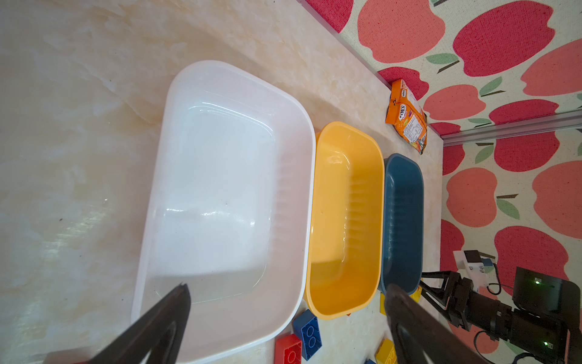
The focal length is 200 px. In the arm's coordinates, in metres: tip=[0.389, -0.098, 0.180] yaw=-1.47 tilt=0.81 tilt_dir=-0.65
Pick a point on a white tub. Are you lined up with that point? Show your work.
White tub: pixel (220, 173)
Spot straight below the gripper: (198, 239)
Error right in the picture ≈ 0.022 m
Error up in the picture ≈ 0.070 m
Picture right, in the arm's axes = (cos(yaw), sin(yaw)) = (cos(-1.47), sin(-1.47)) = (0.101, -0.995)
Picture up, in the arm's axes = (-sin(yaw), cos(yaw)) = (0.995, 0.101)
Move = error right × picture right + error up × picture up = 0.022 × (0.101, -0.995) + 0.070 × (0.995, 0.101) = (0.072, -0.015) m
Goal = tip + move = (0.389, -0.098) + (0.072, -0.015) = (0.461, -0.113) m
Length of the move = √(0.072² + (-0.015)²) = 0.074 m
Lined up (within 0.02 m)? 0.074 ≥ 0.02, so no
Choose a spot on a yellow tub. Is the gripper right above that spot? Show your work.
Yellow tub: pixel (347, 220)
Spot straight below the gripper: (198, 239)
Error right in the picture ≈ 0.261 m
Error up in the picture ≈ 0.004 m
Picture right, in the arm's axes = (cos(yaw), sin(yaw)) = (cos(-1.47), sin(-1.47)) = (0.101, -0.995)
Picture up, in the arm's axes = (-sin(yaw), cos(yaw)) = (0.995, 0.101)
Move = error right × picture right + error up × picture up = 0.261 × (0.101, -0.995) + 0.004 × (0.995, 0.101) = (0.030, -0.259) m
Goal = tip + move = (0.389, -0.098) + (0.030, -0.259) = (0.419, -0.357) m
Length of the move = √(0.030² + (-0.259)²) = 0.261 m
Lined up (within 0.02 m)? 0.261 ≥ 0.02, so no
